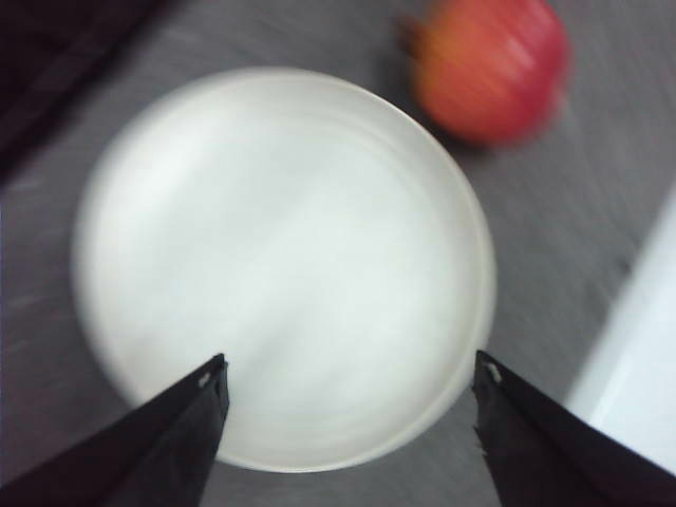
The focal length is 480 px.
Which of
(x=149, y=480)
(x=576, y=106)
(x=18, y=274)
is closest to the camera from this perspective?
(x=149, y=480)

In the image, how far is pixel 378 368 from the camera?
257 mm

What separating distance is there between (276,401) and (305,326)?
1.61 inches

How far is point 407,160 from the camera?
0.940ft

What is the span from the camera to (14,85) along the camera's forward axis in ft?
0.80

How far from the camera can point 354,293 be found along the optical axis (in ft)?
0.87

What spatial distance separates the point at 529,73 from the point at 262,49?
160mm

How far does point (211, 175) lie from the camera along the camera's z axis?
27.0cm

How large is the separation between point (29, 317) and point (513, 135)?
0.27m

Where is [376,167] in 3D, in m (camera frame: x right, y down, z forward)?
(0.015, -0.051, 0.284)

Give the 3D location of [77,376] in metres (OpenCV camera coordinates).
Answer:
(-0.139, 0.063, 0.246)

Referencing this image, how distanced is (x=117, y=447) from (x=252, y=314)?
6.90 inches

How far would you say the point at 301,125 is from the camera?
280 mm

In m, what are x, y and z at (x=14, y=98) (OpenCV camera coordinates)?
(-0.173, -0.079, 0.246)

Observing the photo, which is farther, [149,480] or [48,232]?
[48,232]

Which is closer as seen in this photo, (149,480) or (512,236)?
(149,480)

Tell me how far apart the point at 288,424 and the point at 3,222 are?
0.618 ft

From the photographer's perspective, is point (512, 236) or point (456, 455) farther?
point (512, 236)

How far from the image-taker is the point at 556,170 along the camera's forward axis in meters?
0.30

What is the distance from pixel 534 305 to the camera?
0.908ft

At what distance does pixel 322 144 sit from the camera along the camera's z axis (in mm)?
282

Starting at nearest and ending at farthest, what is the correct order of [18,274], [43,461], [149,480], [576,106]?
[149,480], [43,461], [18,274], [576,106]

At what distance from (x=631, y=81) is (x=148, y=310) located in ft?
1.08
